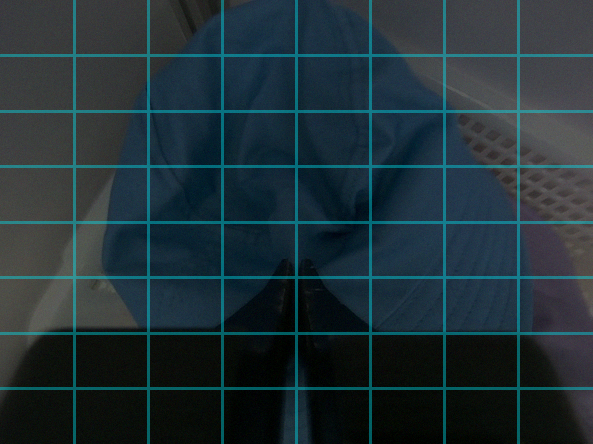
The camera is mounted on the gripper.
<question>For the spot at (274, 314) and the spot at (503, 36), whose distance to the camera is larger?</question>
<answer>The spot at (503, 36) is the more distant one.</answer>
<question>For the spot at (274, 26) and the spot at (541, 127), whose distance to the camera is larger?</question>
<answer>The farther one is the spot at (541, 127).</answer>
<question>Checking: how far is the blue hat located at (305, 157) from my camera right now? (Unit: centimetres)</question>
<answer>That's 19.0cm.</answer>
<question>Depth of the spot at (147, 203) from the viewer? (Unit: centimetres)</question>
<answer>Maybe 18.1cm.</answer>
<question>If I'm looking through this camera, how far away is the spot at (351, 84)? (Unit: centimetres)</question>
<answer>16.6cm.</answer>
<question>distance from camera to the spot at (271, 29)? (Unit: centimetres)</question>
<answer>It's about 18.3cm away.</answer>
